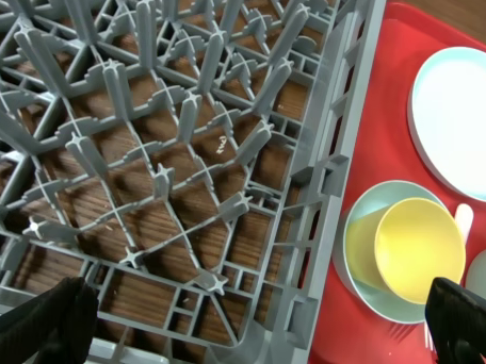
sideways move to the yellow cup seen at (419, 250): 12.0 cm to the right
the blue bowl seen at (356, 207) side-to-side offset from the gripper axis: 8.0 cm to the right
forward distance from the jaw tips along the gripper's axis to the yellow cup seen at (419, 250): 13.8 cm
forward distance from the jaw tips along the gripper's axis to the blue bowl seen at (356, 207): 18.0 cm
